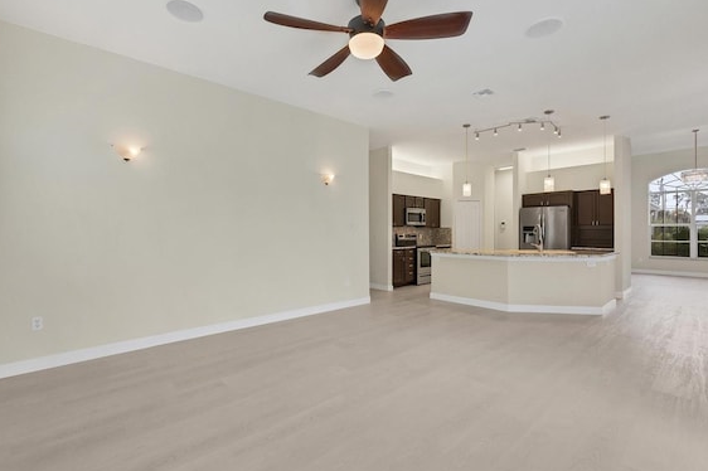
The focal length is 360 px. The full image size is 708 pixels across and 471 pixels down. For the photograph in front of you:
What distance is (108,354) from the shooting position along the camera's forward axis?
359 cm

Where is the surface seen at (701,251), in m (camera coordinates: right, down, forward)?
(8.48, 0.39, 8.99)

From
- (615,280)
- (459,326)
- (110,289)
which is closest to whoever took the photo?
(110,289)

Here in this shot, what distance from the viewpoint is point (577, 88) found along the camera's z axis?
4.68 meters

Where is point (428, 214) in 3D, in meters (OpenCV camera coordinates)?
(1.89, -0.52, 9.24)

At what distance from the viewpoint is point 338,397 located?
2.70 meters

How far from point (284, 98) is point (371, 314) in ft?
10.8

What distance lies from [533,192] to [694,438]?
7926 mm

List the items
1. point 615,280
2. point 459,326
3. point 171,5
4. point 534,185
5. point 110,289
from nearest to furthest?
point 171,5
point 110,289
point 459,326
point 615,280
point 534,185

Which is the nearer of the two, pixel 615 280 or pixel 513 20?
pixel 513 20

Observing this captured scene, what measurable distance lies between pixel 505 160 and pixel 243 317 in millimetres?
7337

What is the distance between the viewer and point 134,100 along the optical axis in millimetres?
3818

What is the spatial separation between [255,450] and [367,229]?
4.56 meters

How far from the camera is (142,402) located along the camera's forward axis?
2.63 m

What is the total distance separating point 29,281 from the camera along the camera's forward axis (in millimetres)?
3200

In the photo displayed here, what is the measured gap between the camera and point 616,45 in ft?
11.8

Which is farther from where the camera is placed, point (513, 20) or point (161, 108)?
point (161, 108)

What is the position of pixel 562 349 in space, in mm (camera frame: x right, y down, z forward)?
(2168, 1190, 3788)

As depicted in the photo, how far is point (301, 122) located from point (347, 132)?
3.10ft

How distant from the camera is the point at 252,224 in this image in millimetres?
4738

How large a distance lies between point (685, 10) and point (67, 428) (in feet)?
18.3

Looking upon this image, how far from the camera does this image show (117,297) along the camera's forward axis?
3678mm

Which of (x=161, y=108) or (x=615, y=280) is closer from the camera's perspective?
(x=161, y=108)
